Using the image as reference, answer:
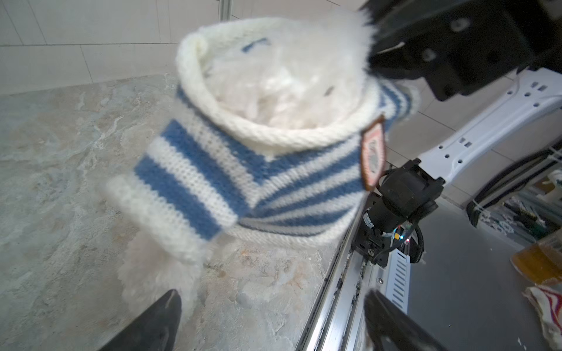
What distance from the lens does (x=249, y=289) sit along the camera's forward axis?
0.29m

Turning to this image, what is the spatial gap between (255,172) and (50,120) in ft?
1.81

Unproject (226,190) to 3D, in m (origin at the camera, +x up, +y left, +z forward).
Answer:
(-0.001, 0.018, 0.081)

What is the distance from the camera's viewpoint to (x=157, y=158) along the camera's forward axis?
0.251ft

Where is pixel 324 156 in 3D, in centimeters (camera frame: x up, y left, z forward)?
(1.3, -2.4, 8.8)

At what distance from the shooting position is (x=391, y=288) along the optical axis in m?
0.36

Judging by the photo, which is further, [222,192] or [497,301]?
[497,301]

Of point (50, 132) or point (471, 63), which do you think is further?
point (50, 132)

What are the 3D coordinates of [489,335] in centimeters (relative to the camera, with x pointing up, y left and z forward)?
(-24.7, -39.3, 35.0)

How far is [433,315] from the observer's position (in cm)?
34.4

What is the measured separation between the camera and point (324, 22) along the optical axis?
0.09 m

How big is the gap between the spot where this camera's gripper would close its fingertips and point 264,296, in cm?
22.4

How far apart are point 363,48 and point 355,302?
0.35m

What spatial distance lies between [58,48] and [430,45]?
0.71 metres

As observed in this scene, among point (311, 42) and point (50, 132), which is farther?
point (50, 132)

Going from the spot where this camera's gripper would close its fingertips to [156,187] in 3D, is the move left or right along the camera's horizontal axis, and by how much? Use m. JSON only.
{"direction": "left", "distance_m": 0.042}

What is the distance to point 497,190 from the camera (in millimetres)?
537

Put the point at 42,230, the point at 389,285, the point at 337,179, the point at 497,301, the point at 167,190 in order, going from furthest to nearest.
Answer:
the point at 497,301 > the point at 389,285 > the point at 42,230 > the point at 337,179 > the point at 167,190

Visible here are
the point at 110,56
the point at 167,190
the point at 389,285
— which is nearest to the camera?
the point at 167,190

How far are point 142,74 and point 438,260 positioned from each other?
0.94 meters

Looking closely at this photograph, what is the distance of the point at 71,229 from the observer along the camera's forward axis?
278 mm

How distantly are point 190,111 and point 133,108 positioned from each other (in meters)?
0.54

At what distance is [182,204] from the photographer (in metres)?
0.07

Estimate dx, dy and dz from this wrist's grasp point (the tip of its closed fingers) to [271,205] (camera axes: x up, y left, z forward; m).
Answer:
(0.042, -0.001, 0.000)

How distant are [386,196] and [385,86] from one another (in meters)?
0.31

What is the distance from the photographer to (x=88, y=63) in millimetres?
508

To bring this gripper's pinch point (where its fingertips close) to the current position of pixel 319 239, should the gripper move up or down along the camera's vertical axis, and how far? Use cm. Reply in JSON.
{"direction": "up", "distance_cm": 2.2}
